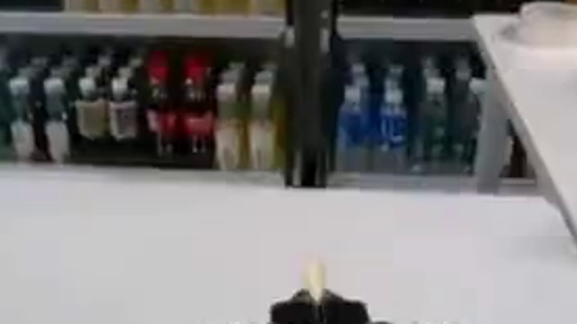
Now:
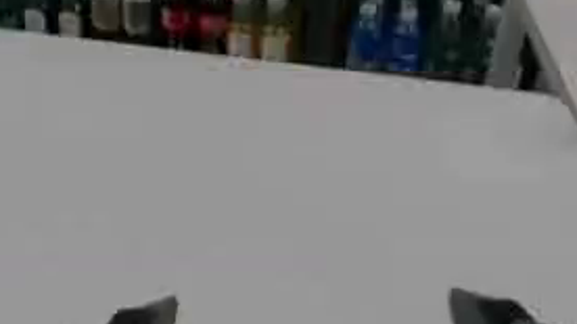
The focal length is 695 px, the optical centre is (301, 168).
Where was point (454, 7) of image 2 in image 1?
[438, 84]
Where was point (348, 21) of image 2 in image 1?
[333, 108]
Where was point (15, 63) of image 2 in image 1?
out of view
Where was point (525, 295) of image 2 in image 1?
out of view
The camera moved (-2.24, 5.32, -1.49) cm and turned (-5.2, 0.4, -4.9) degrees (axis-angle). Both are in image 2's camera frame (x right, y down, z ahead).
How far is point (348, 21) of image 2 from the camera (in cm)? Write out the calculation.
Match in image 1: (333, 108)
Lens distortion: small
Corrected for the turn = (333, 108) rotated by (5.2, -0.4, 4.9) degrees = (336, 47)
Parallax in y = 47 - 21 = 26 px
Pixels from centre = 47 - 168 = -121 px
Depth = (focal length * move down - pixels from centre * move ahead) / parallax = (695 * 5.32 - (-121) * (-1.49)) / 26 = (3697.4 - 180.29) / 26 = 3517.11 / 26 = 135.3 cm
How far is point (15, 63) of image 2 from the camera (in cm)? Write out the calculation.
Match in image 1: out of view, so can't triangulate
Depth by eye ≈ 58.9 cm
